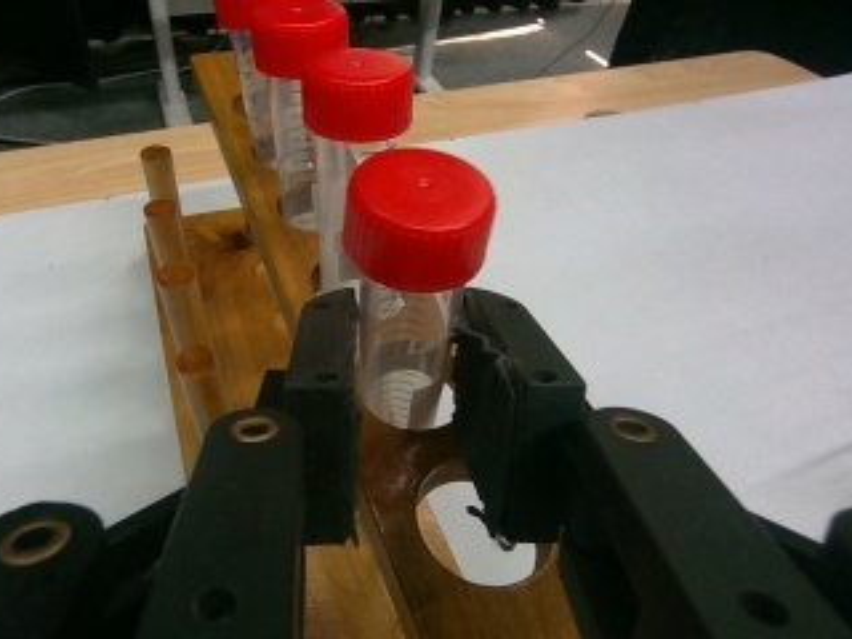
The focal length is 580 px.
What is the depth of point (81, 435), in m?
0.198
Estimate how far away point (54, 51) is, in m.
1.387
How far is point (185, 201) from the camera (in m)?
0.294
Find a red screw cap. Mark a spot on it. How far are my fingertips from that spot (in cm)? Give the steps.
Where the fingertips would meet: at (403, 359), depth ≈ 11.4 cm
Red screw cap: at (419, 195), depth ≈ 7.0 cm
Forward = object depth − fingertip depth = 7.0 − 11.4 = -4.4 cm
Right of the fingertips ≈ -0.2 cm
Down from the fingertips ≈ -2.3 cm
Total distance = √(forward² + right² + down²) = √((-4.4)² + (-0.2)² + (-2.3)²) = 5.0 cm
